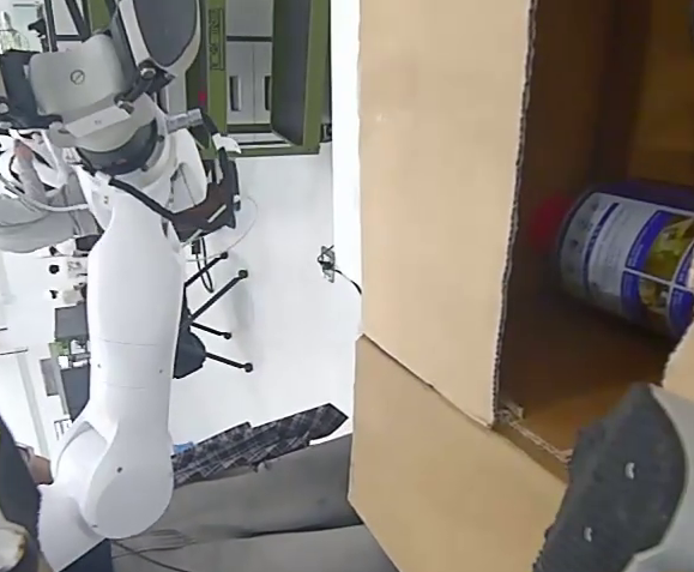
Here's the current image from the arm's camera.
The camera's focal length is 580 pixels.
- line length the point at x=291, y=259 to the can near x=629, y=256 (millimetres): 2280
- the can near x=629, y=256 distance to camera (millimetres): 271
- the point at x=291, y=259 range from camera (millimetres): 2517
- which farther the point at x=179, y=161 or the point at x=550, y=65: point at x=179, y=161
